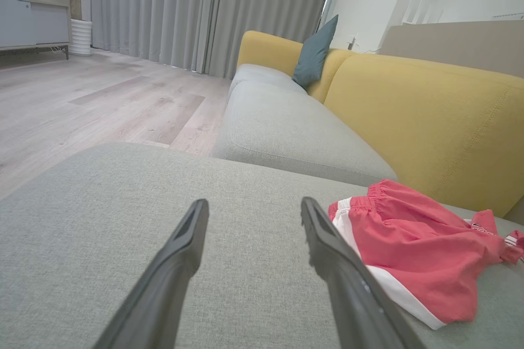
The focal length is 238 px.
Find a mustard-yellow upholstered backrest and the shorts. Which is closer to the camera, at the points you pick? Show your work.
Mustard-yellow upholstered backrest: at (452, 126), depth ≈ 61.4 cm
Shorts: at (418, 252), depth ≈ 25.5 cm
Compare the depths: 25.5 < 61.4
Closer: shorts
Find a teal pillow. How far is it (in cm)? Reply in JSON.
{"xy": [313, 54], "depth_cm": 171.4}
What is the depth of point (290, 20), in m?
3.175
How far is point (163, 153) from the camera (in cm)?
43.4
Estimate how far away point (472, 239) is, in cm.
26.2
